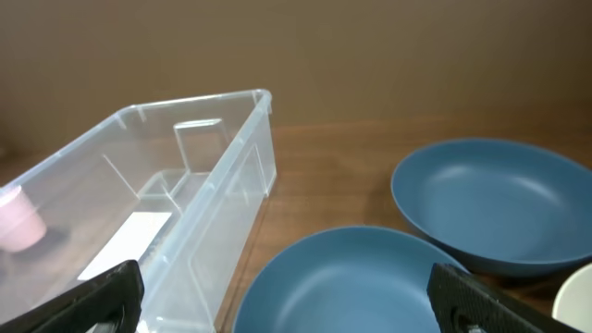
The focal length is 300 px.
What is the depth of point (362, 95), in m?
0.577
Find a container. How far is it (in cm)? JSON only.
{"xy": [146, 193], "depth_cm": 51.7}
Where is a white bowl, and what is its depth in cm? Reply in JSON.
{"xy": [572, 305], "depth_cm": 22.1}
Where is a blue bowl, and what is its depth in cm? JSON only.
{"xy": [492, 195], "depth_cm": 36.8}
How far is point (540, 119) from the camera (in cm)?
48.9
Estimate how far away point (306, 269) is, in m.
0.305
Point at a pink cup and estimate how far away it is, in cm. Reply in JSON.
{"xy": [23, 228], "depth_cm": 34.0}
